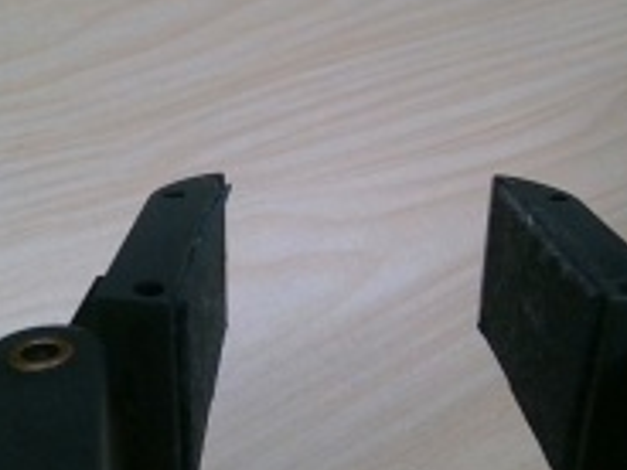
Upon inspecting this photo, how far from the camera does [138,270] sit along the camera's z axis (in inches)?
3.36

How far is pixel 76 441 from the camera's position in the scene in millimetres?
63

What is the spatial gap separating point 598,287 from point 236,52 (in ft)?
0.700

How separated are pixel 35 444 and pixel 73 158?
0.179 meters

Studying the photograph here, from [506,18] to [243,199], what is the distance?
15.9 cm

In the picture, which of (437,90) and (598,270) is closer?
(598,270)

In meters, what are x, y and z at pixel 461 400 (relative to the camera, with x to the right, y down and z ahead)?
(0.042, 0.047, 0.209)

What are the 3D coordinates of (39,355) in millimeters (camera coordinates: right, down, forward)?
(-28, 12, 75)

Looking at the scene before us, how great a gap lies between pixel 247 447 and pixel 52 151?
0.362 feet

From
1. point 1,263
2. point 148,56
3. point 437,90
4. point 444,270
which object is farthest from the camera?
point 437,90

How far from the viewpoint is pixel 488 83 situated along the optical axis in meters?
0.293

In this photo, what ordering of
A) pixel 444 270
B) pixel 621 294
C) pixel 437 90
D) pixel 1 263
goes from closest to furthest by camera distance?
1. pixel 621 294
2. pixel 1 263
3. pixel 444 270
4. pixel 437 90

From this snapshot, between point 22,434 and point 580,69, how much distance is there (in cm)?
29.5

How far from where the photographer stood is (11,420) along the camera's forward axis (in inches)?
2.58

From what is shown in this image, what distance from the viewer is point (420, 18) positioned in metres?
0.308

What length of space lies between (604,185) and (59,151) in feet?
0.627

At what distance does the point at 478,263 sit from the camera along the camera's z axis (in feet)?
0.784

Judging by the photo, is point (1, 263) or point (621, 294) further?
point (1, 263)

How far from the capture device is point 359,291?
0.731 ft

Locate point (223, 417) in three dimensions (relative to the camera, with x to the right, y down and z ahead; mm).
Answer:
(-23, 47, 192)

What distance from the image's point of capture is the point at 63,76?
9.76 inches

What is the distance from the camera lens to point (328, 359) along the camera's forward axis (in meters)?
0.208

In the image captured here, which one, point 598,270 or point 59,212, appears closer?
point 598,270
